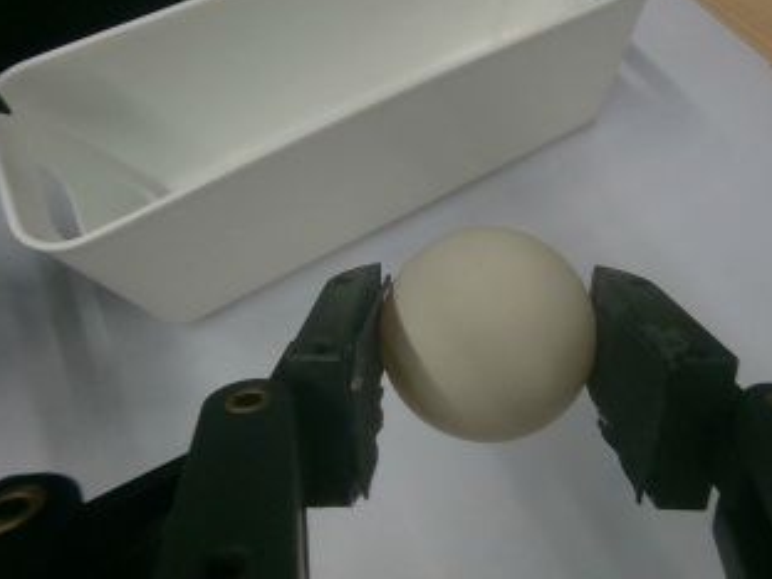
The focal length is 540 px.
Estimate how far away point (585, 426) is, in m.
0.239
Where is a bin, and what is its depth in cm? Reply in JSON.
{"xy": [317, 159], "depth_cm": 20.9}
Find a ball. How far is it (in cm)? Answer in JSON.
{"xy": [491, 332], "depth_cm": 8.9}
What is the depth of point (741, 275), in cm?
26.7
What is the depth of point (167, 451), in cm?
24.2
